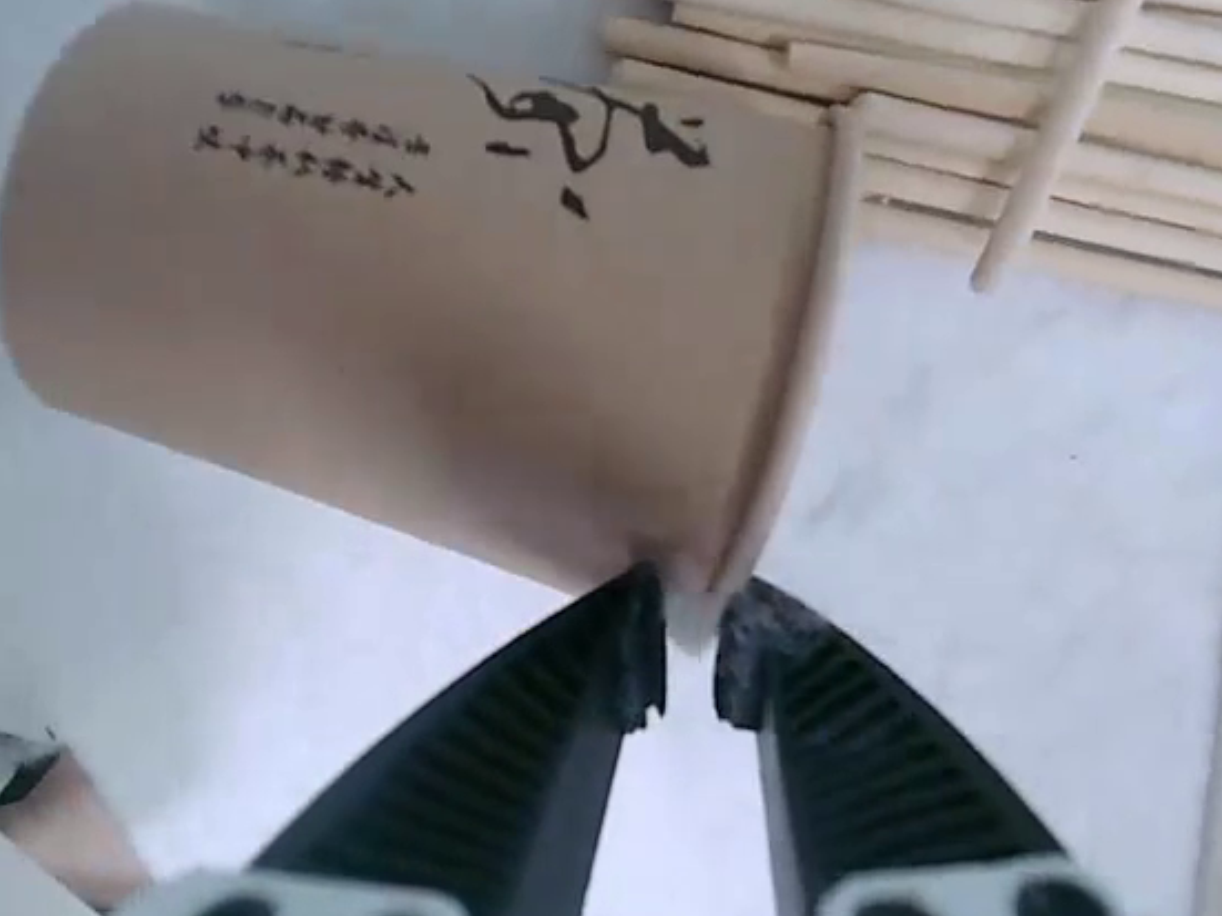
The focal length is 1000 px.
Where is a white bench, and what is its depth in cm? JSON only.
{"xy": [1056, 473], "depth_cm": 18.8}
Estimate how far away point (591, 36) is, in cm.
15.1
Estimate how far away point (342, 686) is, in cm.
17.9
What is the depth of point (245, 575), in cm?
17.0
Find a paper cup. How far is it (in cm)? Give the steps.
Location: (411, 340)
Opposite edges: (379, 520), (445, 68)
Span in pixels = √((445 - 379)² + (520 - 68)²) = 457 px
Real span ≈ 6.2 cm
Distance from the camera = focal length × real span / span in pixels = 1000 × 6.2 / 457 = 13.6 cm
